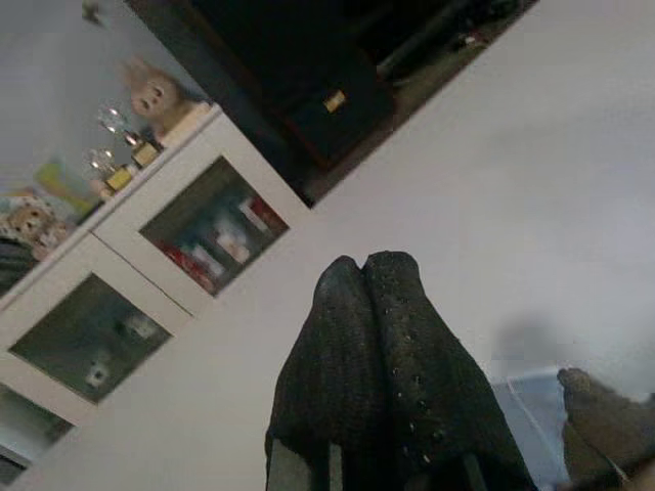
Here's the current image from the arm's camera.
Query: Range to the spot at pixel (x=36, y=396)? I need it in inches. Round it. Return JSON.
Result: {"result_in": 35}
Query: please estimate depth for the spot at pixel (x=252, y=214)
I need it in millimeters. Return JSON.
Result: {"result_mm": 989}
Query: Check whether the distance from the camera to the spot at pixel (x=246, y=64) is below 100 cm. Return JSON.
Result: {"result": true}
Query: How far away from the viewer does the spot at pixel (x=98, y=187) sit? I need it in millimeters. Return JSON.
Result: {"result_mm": 1048}
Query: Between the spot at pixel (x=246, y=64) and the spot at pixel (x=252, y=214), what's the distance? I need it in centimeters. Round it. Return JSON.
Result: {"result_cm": 33}
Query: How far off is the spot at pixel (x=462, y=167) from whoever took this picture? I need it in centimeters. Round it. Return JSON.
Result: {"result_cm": 36}
